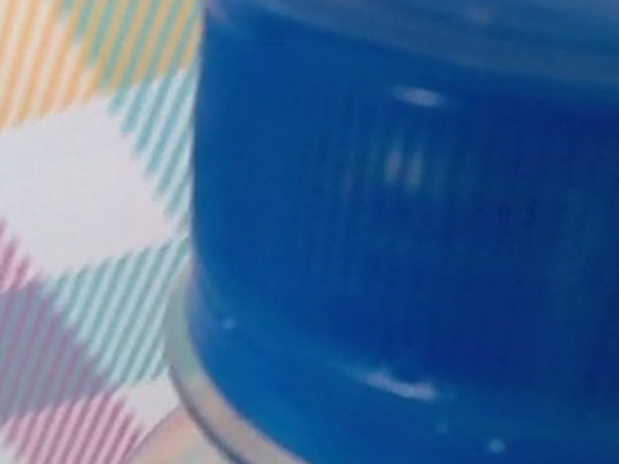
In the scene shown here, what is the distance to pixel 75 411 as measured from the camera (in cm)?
55.0

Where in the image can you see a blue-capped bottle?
[548,227]

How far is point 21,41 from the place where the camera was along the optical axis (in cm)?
42.3

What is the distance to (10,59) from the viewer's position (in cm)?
42.8

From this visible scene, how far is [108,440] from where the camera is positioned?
1.848ft

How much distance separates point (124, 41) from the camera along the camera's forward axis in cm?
42.2

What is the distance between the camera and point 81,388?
54.1 centimetres
